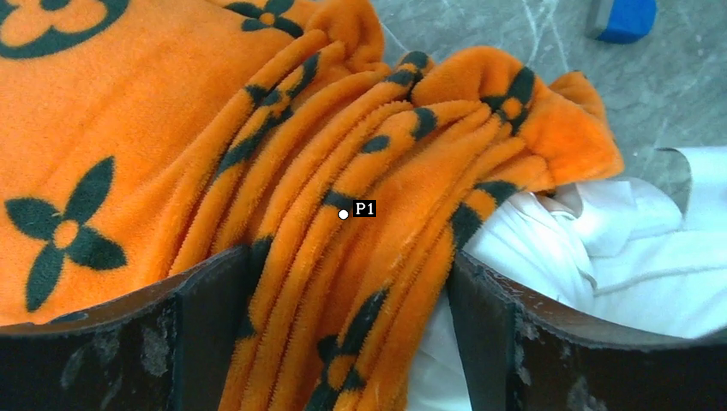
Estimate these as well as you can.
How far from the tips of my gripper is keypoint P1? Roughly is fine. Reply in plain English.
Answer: Something like 3cm.
